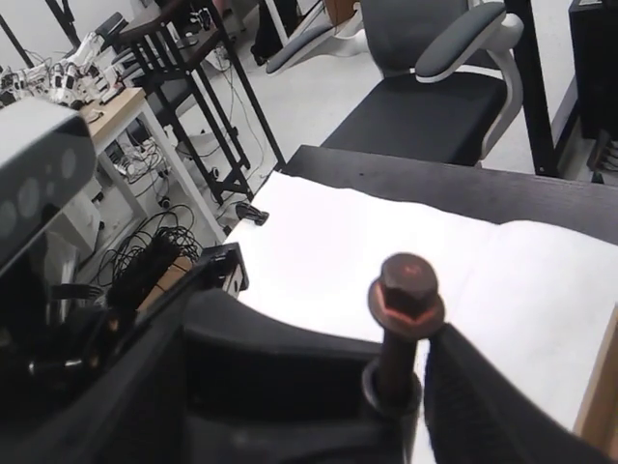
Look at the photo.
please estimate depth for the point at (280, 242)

About 56.6 cm.

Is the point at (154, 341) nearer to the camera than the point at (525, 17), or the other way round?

The point at (154, 341).

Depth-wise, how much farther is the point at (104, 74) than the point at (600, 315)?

About 107.3 cm.

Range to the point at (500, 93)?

About 108.4 cm.

